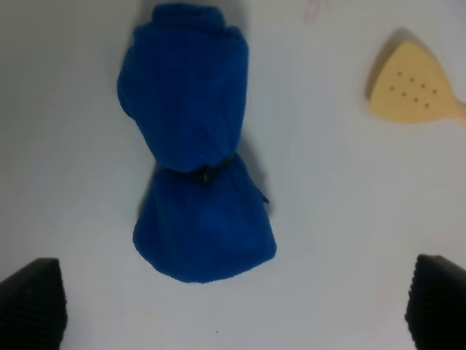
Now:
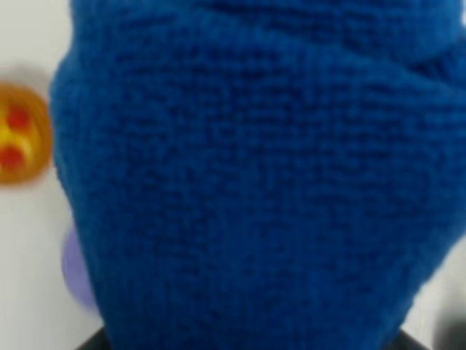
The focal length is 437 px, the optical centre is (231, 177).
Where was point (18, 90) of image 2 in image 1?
out of view
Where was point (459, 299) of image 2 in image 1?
out of view
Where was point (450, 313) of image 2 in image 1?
out of view
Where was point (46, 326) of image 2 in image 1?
out of view
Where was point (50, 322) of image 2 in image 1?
out of view
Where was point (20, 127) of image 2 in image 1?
out of view
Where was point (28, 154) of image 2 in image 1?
out of view
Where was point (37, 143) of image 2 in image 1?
out of view
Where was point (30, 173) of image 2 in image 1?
out of view
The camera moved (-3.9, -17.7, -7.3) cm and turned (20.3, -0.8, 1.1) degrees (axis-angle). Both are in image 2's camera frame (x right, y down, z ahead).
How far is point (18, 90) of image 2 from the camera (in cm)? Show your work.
In image 1: out of view, so can't triangulate
Estimated depth ≈ 32.1 cm
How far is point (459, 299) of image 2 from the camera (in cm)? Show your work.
In image 1: out of view, so can't triangulate
Estimated depth ≈ 34.1 cm
